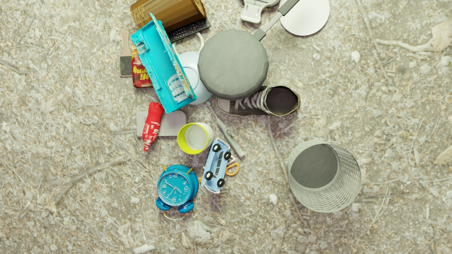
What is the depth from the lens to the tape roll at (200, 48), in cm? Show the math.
Opposite edges: (175, 52), (203, 39)
True span parallel to the image plane ≈ 8.8 cm
Apparent span = √((203 - 175)² + (52 - 39)²) = 31 px
Focal length ≈ 320 px
Distance = focal length × true span / apparent span = 320 × 8.8 / 31 = 90.8 cm
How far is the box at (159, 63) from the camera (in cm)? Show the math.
Opposite edges: (150, 12), (192, 101)
True span parallel to the image plane ≈ 24.5 cm
Apparent span = √((192 - 150)² + (101 - 12)²) = 98 px
Distance = focal length × true span / apparent span = 320 × 24.5 / 98 = 80.0 cm
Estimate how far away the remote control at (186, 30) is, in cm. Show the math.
Opposite edges: (169, 38), (209, 22)
True span parallel to the image plane ≈ 12.1 cm
Apparent span = √((209 - 169)² + (38 - 22)²) = 43 px
Distance = focal length × true span / apparent span = 320 × 12.1 / 43 = 90.0 cm
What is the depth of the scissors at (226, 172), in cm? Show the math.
Opposite edges: (198, 181), (234, 158)
True span parallel to the image plane ≈ 12.2 cm
Apparent span = √((234 - 198)² + (181 - 158)²) = 43 px
Distance = focal length × true span / apparent span = 320 × 12.2 / 43 = 90.8 cm
